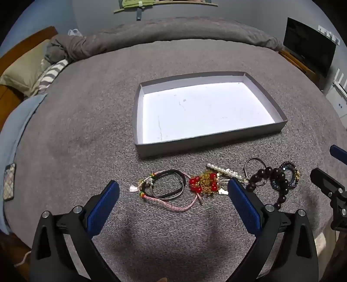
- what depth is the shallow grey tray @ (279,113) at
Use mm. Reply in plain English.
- From the lens, the shallow grey tray @ (279,113) is about 212 mm away.
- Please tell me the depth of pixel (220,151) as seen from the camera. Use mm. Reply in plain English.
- The camera sees pixel (220,151) at a depth of 208 mm.
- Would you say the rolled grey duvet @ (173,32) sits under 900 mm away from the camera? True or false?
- True
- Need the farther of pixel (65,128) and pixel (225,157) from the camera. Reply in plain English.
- Ranking pixel (65,128) and pixel (225,157) by depth, the farther comes out as pixel (65,128).
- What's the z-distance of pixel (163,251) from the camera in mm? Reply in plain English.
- The distance from the camera to pixel (163,251) is 135 mm.
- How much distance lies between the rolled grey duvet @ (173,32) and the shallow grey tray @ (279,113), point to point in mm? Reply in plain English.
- As the crow flies, the rolled grey duvet @ (173,32) to the shallow grey tray @ (279,113) is 706 mm.
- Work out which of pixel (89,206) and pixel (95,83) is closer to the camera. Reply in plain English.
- Of pixel (89,206) and pixel (95,83), the camera is closer to pixel (89,206).
